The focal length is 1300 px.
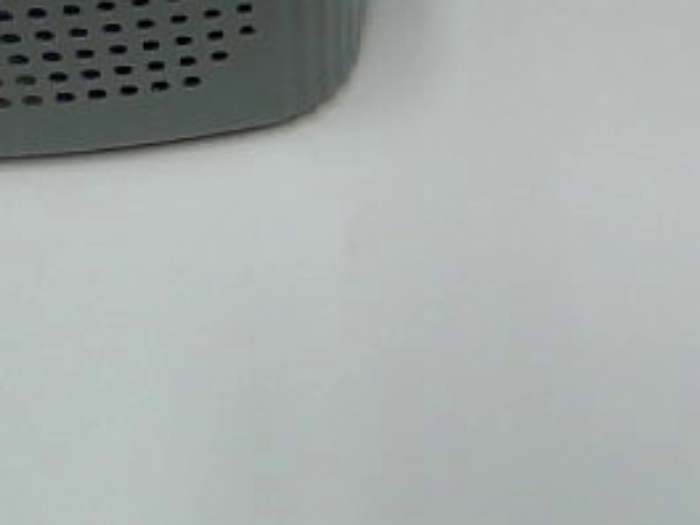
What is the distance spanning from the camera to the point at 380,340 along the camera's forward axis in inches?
15.63

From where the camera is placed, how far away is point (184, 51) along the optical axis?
39.5 cm

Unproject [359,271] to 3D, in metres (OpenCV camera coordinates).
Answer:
(0.003, 0.003, 0.411)

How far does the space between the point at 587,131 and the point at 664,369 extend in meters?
0.089

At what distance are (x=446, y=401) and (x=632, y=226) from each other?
85mm

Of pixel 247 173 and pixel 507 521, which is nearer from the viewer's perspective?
pixel 507 521

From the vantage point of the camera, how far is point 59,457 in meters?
0.384

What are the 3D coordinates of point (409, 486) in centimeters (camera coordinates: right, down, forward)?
(1.7, 6.1, 37.4)

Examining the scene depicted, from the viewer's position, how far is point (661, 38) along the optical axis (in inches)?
17.90

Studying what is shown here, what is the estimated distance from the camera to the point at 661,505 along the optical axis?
36.6 cm

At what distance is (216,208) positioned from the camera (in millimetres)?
426

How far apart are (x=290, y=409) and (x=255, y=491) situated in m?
0.026

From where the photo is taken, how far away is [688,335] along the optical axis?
39.3 cm

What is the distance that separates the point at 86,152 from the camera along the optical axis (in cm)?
43.8

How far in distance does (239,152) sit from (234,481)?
0.376 ft

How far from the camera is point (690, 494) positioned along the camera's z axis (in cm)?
36.8

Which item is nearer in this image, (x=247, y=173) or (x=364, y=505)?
(x=364, y=505)

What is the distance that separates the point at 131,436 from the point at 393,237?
100 millimetres

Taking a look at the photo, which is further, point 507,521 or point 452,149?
point 452,149

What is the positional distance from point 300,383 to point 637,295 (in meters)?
0.105

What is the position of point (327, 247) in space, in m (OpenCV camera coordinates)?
(-0.007, -0.005, 0.416)
